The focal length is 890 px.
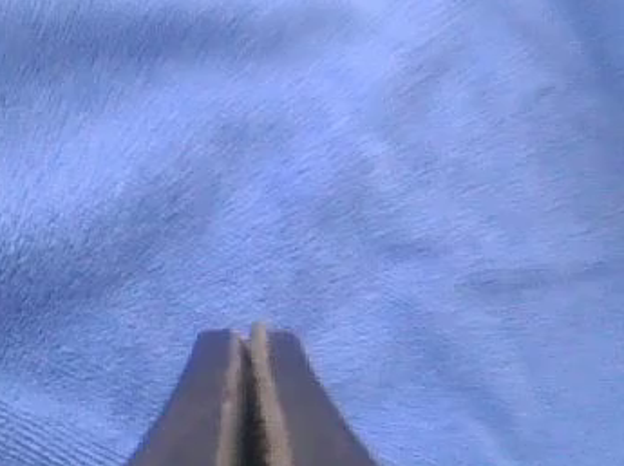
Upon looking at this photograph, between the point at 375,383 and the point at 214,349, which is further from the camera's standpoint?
the point at 375,383

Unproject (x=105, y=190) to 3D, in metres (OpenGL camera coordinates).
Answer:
(-0.040, 0.008, -0.170)

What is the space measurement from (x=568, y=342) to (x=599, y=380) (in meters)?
0.01

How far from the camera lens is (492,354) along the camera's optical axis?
0.710ft

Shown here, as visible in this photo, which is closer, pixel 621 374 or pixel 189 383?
pixel 189 383

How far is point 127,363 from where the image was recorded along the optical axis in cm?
17.5

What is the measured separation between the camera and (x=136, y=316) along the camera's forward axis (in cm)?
17.7

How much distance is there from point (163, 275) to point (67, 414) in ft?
0.10

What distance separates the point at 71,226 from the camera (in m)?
0.17

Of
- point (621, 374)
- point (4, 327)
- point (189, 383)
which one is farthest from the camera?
point (621, 374)

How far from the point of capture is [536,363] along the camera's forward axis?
22.2 centimetres

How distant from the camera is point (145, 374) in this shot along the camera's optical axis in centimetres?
17.7

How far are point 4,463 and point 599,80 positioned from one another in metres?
0.17

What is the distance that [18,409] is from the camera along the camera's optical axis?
164 millimetres

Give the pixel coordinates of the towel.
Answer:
(201, 37)

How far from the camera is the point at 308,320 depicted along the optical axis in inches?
7.60

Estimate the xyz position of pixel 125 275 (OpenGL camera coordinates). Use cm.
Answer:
(-3.7, -0.8, -17.5)
